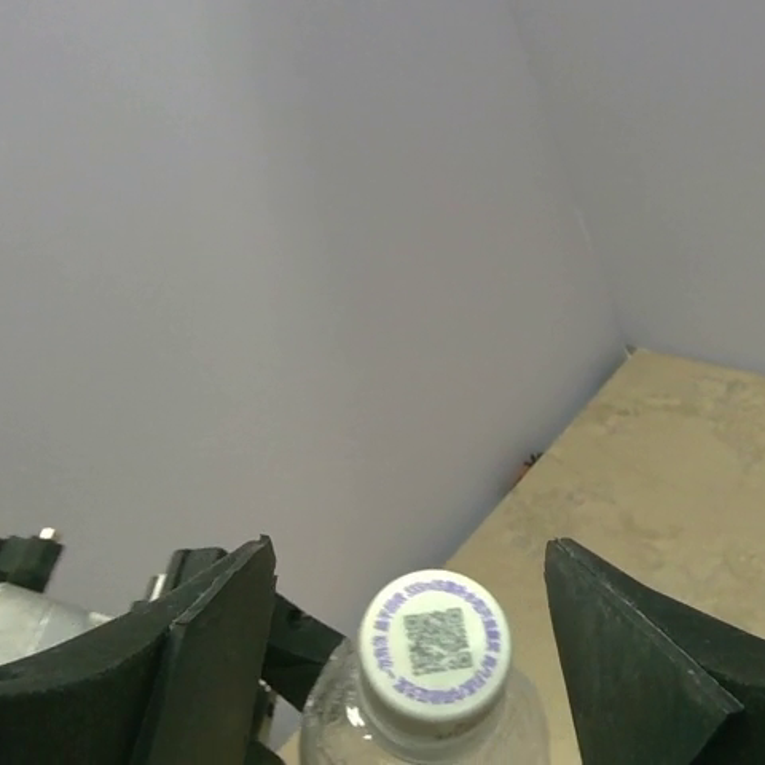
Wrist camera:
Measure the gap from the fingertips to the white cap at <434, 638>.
2.4 cm
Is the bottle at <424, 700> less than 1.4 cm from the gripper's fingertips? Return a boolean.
false
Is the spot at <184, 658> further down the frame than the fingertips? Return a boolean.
true
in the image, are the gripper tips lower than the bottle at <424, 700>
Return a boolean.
false
